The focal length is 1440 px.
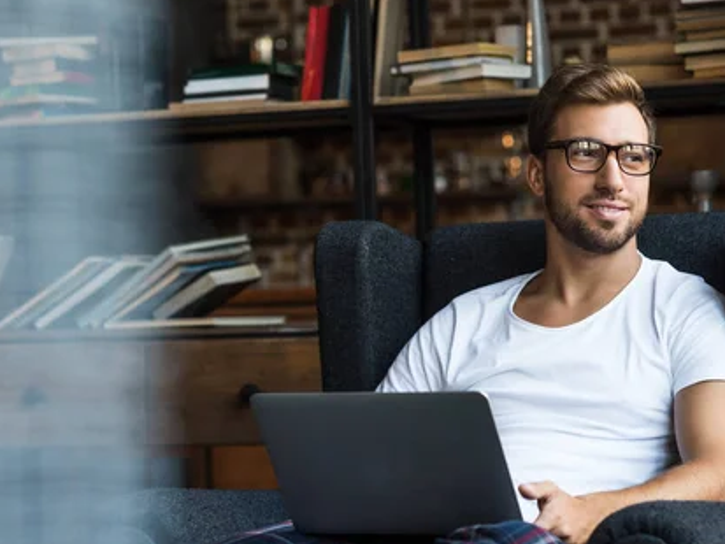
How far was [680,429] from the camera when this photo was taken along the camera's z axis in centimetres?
190

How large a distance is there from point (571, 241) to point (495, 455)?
1.82 ft

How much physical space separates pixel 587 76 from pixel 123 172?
1.39 meters

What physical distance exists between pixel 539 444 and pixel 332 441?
1.20 ft

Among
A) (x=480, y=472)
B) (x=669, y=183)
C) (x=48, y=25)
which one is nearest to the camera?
(x=48, y=25)

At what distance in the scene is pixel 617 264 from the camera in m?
2.11

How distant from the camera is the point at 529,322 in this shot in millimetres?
2157

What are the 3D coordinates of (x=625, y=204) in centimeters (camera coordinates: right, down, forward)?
(38, -10, 206)

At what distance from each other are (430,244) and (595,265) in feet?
1.31

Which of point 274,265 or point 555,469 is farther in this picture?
point 274,265

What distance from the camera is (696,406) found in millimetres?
1896

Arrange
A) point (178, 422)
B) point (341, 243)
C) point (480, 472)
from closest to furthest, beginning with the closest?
point (480, 472) → point (341, 243) → point (178, 422)

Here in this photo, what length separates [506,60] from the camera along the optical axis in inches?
114

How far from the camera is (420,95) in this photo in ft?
9.49

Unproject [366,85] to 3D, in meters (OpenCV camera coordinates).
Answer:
(0.01, -0.38, 2.90)

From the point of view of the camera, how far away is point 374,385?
2295 mm

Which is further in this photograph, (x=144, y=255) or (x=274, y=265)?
(x=274, y=265)

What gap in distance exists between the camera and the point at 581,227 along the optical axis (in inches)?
81.9

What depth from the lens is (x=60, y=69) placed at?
3146 millimetres

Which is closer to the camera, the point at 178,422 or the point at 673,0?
the point at 178,422

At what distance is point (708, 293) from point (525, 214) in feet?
12.7

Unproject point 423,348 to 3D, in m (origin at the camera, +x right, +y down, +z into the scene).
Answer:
(0.10, 0.12, 2.24)

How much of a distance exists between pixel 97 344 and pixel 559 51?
333 centimetres
